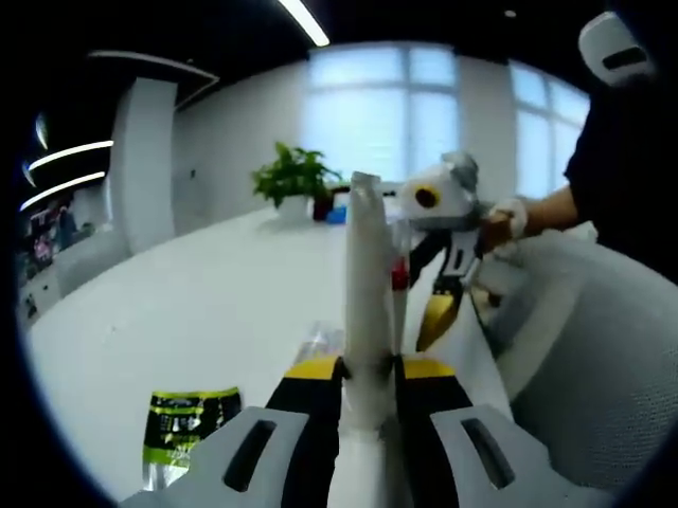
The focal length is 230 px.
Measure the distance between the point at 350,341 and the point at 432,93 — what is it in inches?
97.80

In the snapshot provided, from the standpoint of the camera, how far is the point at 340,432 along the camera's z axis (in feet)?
0.48

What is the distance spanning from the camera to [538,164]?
1.73m

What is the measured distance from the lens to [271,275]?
0.44 metres

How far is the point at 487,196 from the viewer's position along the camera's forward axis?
199.1 centimetres

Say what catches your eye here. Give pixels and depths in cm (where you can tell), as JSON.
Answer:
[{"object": "red band", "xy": [398, 277]}, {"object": "slim white tube", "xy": [366, 265], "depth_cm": 8.7}, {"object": "potted plant", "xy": [298, 178], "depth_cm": 81.7}]

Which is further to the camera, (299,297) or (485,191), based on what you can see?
(485,191)

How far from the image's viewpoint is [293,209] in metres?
0.91

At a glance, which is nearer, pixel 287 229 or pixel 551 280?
pixel 551 280

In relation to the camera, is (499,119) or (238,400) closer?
(238,400)

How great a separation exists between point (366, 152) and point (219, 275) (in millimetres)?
1973

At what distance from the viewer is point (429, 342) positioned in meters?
0.16

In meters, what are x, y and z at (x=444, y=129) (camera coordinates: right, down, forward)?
(0.824, -1.302, 1.853)

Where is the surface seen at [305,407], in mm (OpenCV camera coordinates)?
(-20, 52, 65)

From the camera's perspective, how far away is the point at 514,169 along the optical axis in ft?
5.98

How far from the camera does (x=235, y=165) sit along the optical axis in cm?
214.7

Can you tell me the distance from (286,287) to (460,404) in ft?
1.24

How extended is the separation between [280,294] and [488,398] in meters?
0.34
